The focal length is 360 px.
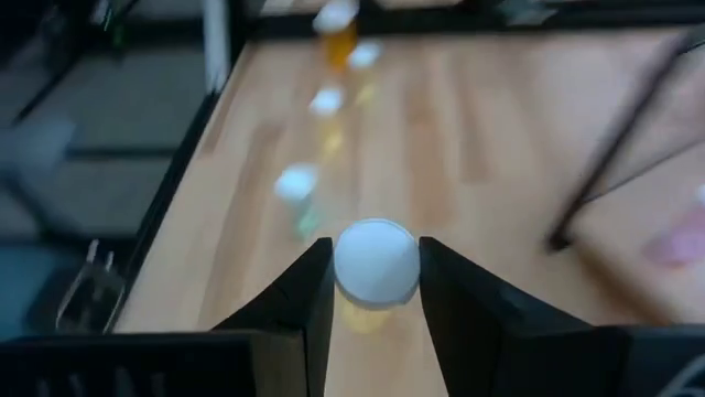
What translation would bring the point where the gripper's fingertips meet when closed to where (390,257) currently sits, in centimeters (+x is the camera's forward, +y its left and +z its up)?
(-0.6, -0.1, 0.0)

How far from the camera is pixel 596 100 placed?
403 mm

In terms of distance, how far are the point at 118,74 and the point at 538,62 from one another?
59.1cm

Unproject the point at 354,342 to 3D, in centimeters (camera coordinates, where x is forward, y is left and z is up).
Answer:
(25.3, -0.3, -10.5)

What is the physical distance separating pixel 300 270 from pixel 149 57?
1.948 feet

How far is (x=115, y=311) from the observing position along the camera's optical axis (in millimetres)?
270

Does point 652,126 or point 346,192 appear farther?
point 652,126

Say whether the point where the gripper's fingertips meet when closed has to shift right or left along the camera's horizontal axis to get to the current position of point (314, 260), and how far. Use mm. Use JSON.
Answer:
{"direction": "left", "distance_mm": 19}

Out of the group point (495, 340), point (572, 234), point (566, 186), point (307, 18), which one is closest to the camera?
point (495, 340)

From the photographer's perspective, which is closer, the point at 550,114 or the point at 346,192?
the point at 346,192

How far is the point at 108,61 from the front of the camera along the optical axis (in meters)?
0.549

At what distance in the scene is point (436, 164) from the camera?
35.8cm

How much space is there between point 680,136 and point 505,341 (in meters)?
0.438

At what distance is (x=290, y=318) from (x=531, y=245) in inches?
11.12

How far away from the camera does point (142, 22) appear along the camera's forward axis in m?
0.558

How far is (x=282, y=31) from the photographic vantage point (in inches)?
20.81

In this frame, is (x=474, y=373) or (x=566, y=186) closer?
(x=474, y=373)

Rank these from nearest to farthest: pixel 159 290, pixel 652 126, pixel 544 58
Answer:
pixel 159 290 < pixel 652 126 < pixel 544 58

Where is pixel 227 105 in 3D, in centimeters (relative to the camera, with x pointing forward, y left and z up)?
(44.5, 15.3, 11.1)

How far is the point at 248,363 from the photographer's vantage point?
0.034 metres

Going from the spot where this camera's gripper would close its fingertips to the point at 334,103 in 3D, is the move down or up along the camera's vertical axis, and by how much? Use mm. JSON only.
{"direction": "up", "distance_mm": 106}

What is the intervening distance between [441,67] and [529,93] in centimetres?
11.4

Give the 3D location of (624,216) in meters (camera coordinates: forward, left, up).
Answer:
(0.252, -0.196, -0.016)

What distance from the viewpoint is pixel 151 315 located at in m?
0.275

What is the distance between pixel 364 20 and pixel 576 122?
312 millimetres

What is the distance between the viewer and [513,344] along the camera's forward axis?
0.059 meters

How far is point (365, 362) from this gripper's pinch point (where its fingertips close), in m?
0.166
